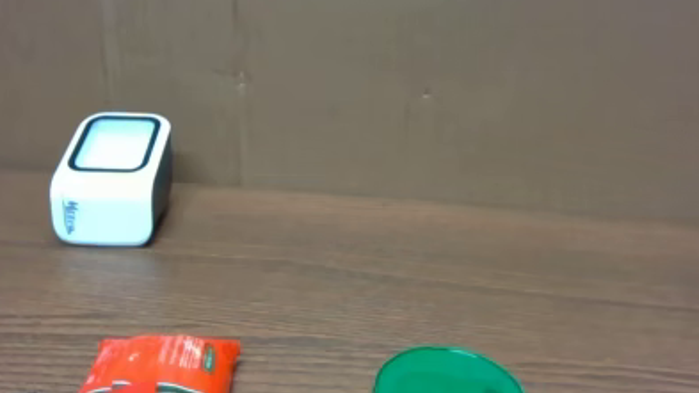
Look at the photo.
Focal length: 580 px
Which is further off, the surface at (127,306) or the surface at (192,153)?
The surface at (192,153).
What distance is the surface at (385,356) from the camera at? Give it in centimetres.
38.8 centimetres.
Report the depth value at the surface at (128,377). Give it in centimetres.
30.1 centimetres.
Judging from the image, how far is the surface at (41,340) from the surface at (385,356)? Give it in centimetres.
23.6 centimetres.
